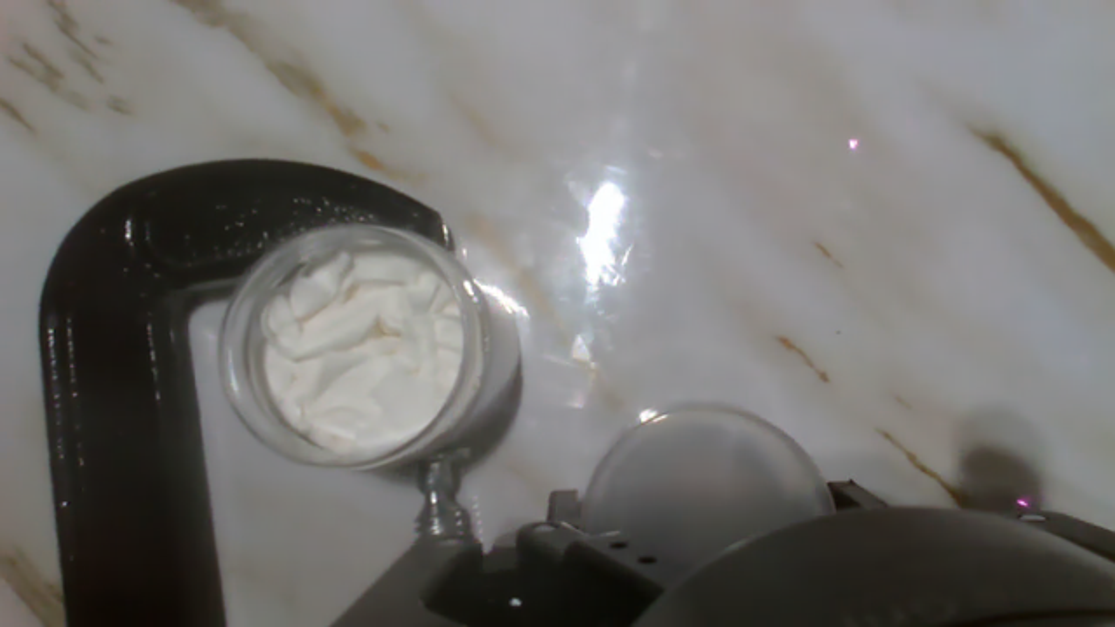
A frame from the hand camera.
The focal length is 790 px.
Query: What's the range from the camera to the jar near <485, 385> (cm)?
Result: Around 22 cm
Query: Would you mind estimating how wide the jar near <485, 385> is (cm)?
Result: Around 6 cm
